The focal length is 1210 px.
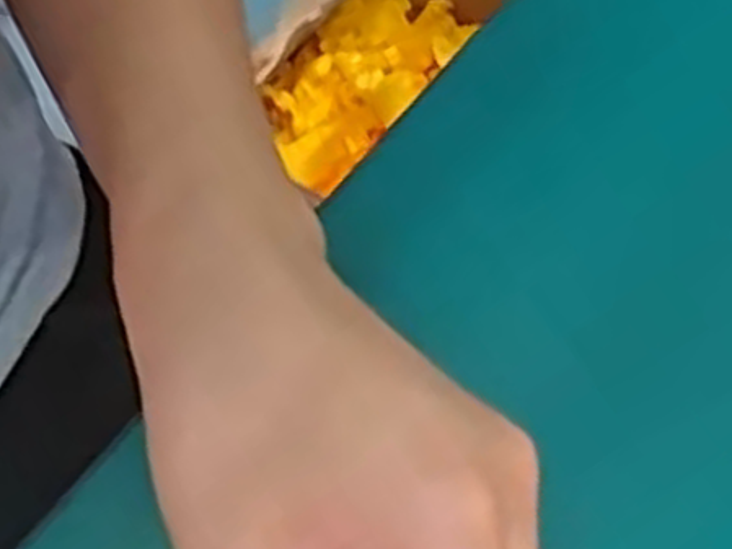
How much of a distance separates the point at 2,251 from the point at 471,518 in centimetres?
20.4

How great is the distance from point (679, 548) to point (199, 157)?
14.7cm

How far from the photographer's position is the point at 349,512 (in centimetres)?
21.7

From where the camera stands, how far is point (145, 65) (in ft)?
0.95

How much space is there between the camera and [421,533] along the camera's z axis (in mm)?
214

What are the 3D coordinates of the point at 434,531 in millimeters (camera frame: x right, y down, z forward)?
(12, 45, 213)

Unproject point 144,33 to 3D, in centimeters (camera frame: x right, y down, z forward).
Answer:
(-5.4, -5.9, 29.8)

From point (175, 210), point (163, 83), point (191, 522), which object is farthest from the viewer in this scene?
point (163, 83)

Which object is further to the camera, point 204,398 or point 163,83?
point 163,83

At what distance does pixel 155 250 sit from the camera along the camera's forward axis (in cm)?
25.5

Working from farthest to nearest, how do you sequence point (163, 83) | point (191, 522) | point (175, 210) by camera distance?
point (163, 83) → point (175, 210) → point (191, 522)

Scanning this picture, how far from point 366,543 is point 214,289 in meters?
0.06

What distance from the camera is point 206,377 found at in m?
0.23

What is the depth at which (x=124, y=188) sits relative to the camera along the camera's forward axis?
0.891 feet

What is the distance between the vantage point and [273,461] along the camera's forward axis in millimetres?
221

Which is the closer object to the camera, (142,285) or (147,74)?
(142,285)

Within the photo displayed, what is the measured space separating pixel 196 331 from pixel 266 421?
0.03 m

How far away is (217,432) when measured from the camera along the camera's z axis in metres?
0.23

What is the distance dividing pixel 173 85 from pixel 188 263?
0.06m

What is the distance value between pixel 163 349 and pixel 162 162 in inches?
1.71

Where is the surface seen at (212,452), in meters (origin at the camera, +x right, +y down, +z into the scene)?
(-0.028, 0.033, 0.228)

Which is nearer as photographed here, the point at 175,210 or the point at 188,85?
the point at 175,210

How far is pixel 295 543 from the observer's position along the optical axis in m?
0.22
